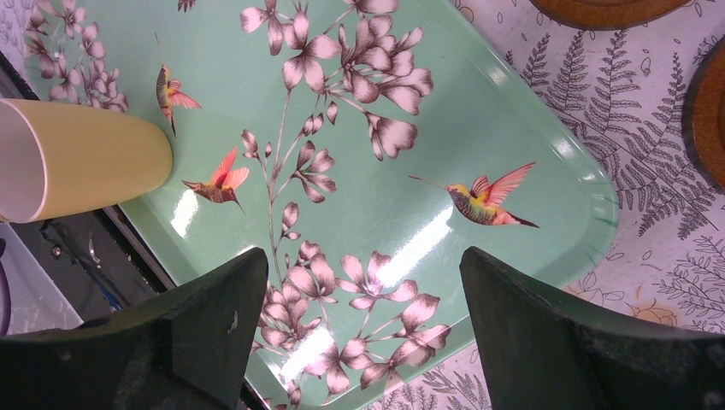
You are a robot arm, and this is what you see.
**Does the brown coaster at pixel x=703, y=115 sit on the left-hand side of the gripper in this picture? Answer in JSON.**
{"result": false}

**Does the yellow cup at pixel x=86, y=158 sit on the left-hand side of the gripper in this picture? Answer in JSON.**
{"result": true}

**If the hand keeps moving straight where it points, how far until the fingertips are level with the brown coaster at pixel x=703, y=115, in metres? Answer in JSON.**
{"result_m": 0.069}

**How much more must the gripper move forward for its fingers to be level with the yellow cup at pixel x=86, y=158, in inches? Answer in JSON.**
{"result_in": 4.0}

